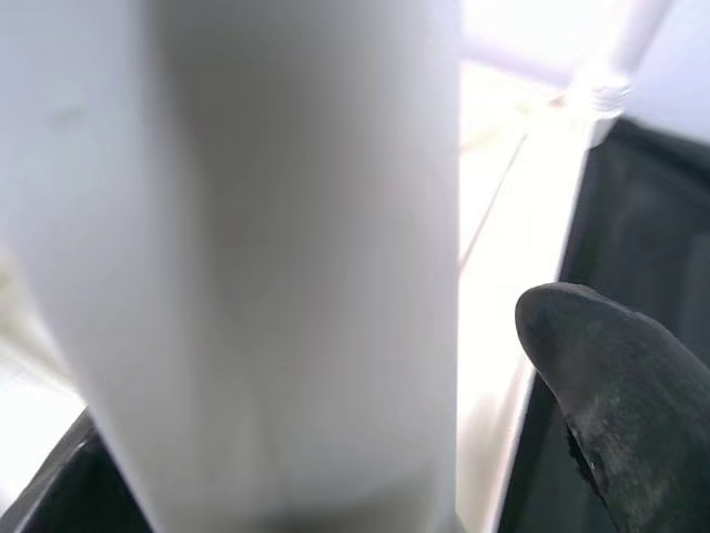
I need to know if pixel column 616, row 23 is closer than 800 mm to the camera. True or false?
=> True.
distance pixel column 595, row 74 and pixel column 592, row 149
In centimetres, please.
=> The segment joining pixel column 595, row 74 and pixel column 592, row 149 has a length of 7.2 cm.
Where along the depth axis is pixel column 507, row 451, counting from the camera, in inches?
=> Relative to the camera, pixel column 507, row 451 sits at a depth of 6.3 in.
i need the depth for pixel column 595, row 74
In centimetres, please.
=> Pixel column 595, row 74 sits 36.2 cm from the camera.
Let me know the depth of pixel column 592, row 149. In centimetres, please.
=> The camera is separated from pixel column 592, row 149 by 33.8 cm.
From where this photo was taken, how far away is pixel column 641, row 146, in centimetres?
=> The depth of pixel column 641, row 146 is 34.1 cm.
